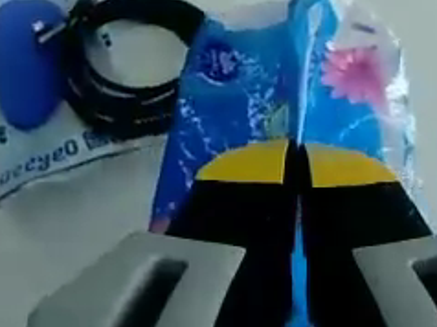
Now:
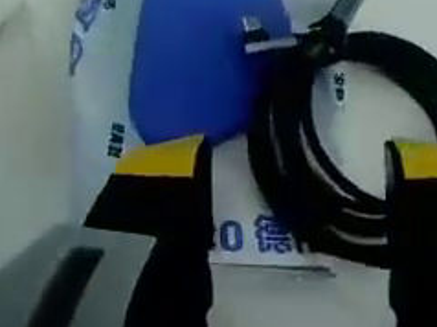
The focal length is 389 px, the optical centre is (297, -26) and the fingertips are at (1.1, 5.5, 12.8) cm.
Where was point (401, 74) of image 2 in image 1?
[142, 15]
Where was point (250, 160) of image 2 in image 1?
[69, 103]
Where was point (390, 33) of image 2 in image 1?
out of view
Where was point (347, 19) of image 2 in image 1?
out of view
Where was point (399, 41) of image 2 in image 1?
out of view
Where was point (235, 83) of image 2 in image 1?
[49, 66]
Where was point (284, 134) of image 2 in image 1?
[78, 80]
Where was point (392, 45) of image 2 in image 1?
[126, 0]
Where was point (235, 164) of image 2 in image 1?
[63, 110]
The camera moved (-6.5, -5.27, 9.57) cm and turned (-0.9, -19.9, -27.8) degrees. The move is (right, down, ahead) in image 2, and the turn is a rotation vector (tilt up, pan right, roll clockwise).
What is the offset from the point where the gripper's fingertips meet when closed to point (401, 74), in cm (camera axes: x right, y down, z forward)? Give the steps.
Same point in image 1: (142, 15)
Lens distortion: too large to triangulate
Estimated depth ≈ 17.1 cm
Right of the camera ≈ 4.8 cm
Down from the camera ≈ 4.6 cm
From the fingertips = (right, down, depth) − fingertips = (4.8, 4.6, 17.1) − (1.1, 5.5, 12.8) = (3.7, -0.9, 4.3) cm
Would closing now pinch that exact spot? no
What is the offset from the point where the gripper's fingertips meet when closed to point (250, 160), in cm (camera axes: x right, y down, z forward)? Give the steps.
Same point in image 1: (69, 103)
Lens distortion: too large to triangulate
Estimated depth ≈ 13.8 cm
Right of the camera ≈ -1.8 cm
Down from the camera ≈ 7.2 cm
From the fingertips = (right, down, depth) − fingertips = (-1.8, 7.2, 13.8) − (1.1, 5.5, 12.8) = (-2.9, 1.7, 1.0) cm
Would closing now pinch that exact spot? maybe
